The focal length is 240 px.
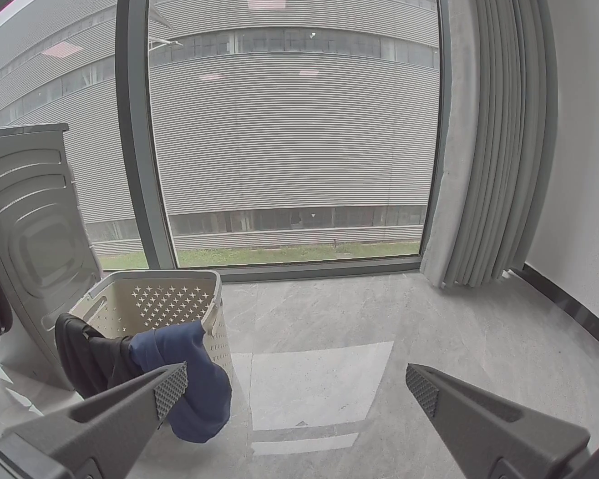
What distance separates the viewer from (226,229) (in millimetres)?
1166

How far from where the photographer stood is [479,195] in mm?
901

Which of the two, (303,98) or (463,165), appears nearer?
(463,165)

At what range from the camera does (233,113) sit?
3.152 feet

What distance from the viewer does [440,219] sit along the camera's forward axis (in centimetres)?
102.4

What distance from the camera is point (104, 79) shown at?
0.762m

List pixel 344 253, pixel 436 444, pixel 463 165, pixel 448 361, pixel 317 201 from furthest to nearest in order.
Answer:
pixel 344 253
pixel 317 201
pixel 463 165
pixel 448 361
pixel 436 444

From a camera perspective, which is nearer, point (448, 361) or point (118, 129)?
point (448, 361)

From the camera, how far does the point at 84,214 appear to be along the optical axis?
1004 mm

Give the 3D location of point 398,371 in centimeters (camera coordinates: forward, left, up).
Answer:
(67.7, -32.7, -43.0)

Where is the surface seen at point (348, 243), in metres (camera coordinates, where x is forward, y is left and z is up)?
(1.276, -0.266, -0.021)

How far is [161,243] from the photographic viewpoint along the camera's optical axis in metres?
1.056

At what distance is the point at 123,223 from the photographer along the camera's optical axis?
1.053m

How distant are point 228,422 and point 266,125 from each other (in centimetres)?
111.8

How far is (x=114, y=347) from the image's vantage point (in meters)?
0.376

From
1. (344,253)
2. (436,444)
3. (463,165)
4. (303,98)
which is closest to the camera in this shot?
(436,444)

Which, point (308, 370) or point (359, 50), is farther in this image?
point (359, 50)

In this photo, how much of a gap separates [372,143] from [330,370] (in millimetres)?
1001

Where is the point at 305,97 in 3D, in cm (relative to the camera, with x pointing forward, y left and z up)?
(97.1, -3.1, 63.6)

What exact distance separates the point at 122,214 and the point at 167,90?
654mm

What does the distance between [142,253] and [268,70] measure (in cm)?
110.6

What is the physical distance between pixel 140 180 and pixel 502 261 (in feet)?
5.950

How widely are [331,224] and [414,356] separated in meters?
0.731
